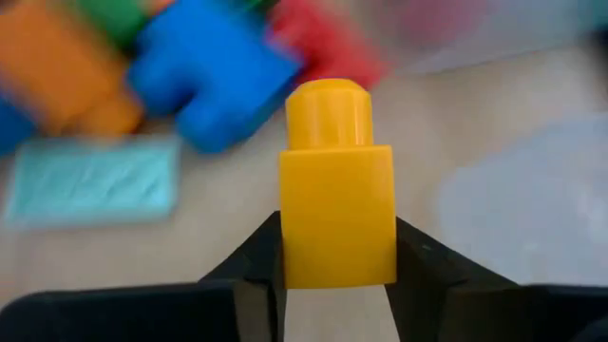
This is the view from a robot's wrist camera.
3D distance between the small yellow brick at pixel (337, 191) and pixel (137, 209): 106 millimeters.
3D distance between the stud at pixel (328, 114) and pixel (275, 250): 39 millimeters.
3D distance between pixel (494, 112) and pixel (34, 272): 267 millimeters.
